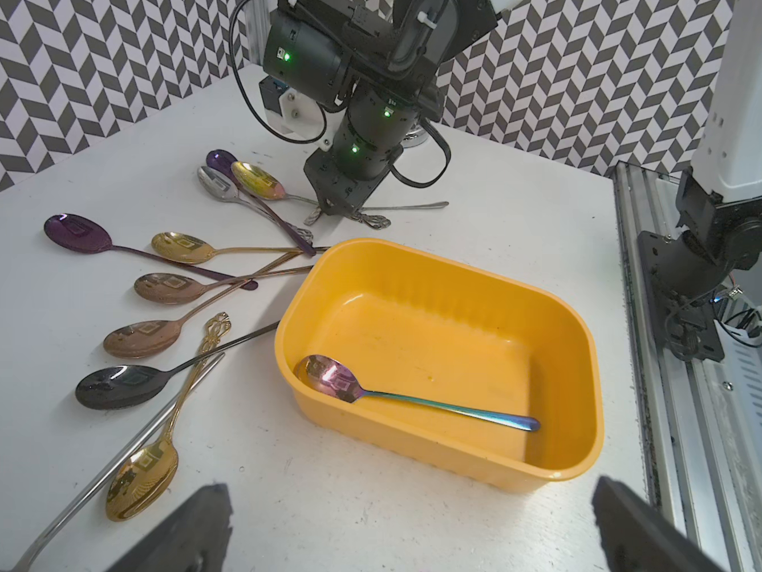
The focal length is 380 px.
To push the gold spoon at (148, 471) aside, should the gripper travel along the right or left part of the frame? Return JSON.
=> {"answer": "left"}
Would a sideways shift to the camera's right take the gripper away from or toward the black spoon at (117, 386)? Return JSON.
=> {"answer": "away from"}
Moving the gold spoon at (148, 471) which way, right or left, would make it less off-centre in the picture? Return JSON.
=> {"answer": "right"}
